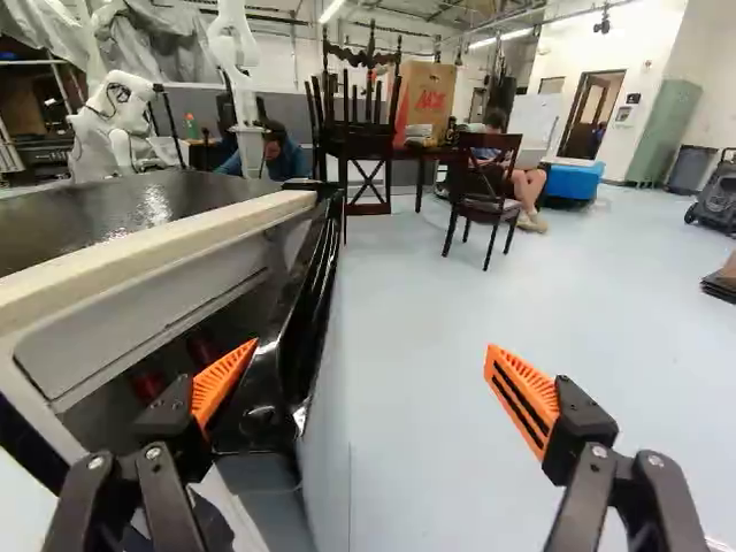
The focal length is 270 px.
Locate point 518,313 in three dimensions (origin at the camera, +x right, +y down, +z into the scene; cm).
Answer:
(81.0, 14.6, 160.4)

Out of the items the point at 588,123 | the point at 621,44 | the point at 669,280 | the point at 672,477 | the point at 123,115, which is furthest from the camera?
the point at 588,123

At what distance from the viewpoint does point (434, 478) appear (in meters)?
0.815

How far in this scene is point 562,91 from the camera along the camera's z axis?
5.724m

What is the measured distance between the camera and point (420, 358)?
4.108ft

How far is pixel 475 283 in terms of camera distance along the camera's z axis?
1.894 m

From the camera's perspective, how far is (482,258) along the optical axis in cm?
225.7

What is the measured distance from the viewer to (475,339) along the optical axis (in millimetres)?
1386

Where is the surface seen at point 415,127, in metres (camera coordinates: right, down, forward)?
(0.300, -1.338, 2.260)

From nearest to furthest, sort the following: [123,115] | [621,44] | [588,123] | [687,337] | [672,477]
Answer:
[672,477] → [687,337] → [123,115] → [621,44] → [588,123]

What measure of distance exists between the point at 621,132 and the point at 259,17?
733.1 cm

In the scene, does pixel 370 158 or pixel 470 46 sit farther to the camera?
pixel 470 46

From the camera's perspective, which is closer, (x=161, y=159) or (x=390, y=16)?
(x=161, y=159)

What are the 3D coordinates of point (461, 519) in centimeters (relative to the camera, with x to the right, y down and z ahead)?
(22.2, 62.4, 73.6)

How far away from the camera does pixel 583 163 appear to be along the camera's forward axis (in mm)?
3782

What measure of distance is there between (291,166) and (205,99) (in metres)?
1.708

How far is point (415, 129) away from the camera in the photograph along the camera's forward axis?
2250 mm

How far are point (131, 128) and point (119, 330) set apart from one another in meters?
2.384

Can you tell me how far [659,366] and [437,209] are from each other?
8.797 feet

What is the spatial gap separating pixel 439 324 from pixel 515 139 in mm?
1225

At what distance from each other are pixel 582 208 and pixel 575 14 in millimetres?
4028

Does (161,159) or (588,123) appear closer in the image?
(161,159)

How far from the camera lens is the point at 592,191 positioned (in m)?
3.577
